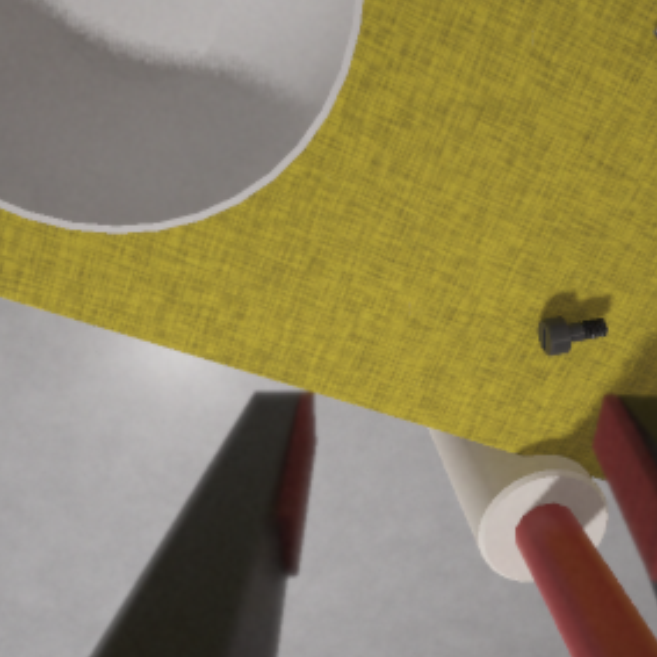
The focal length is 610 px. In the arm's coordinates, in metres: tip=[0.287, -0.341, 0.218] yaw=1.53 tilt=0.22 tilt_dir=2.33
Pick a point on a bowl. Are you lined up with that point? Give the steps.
Bowl: at (84, 19)
Where the gripper would land: (325, 166)
Error right in the image ~ -0.110 m
Error up in the image ~ 0.068 m
Image right, in the arm's axes = (cos(yaw), sin(yaw)) = (cos(1.53), sin(1.53)) = (0.041, 0.999)
Image up, in the arm's axes = (-sin(yaw), cos(yaw)) = (-0.999, 0.041)
Move = error right * image right + error up * image up = -0.110 * (0.041, 0.999) + 0.068 * (-0.999, 0.041) = (-0.072, -0.107) m
Goal = tip + move = (0.287, -0.341) + (-0.072, -0.107) = (0.215, -0.448) m
Distance to move = sqrt((-0.072)**2 + (-0.107)**2) = 0.129 m
Lined up (within 0.02 m)? 0.129 >= 0.02, so no
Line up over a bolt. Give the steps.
Bolt: at (562, 333)
Where the gripper would land: (325, 166)
Error right in the image ~ 0.133 m
Error up in the image ~ -0.094 m
Image right, in the arm's axes = (cos(yaw), sin(yaw)) = (cos(1.53), sin(1.53)) = (0.041, 0.999)
Image up, in the arm's axes = (-sin(yaw), cos(yaw)) = (-0.999, 0.041)
Move = error right * image right + error up * image up = 0.133 * (0.041, 0.999) + (-0.094) * (-0.999, 0.041) = (0.099, 0.129) m
Goal = tip + move = (0.287, -0.341) + (0.099, 0.129) = (0.386, -0.212) m
Distance to move = sqrt(0.099**2 + 0.129**2) = 0.163 m
Already lined up (within 0.02 m)? 0.163 >= 0.02, so no
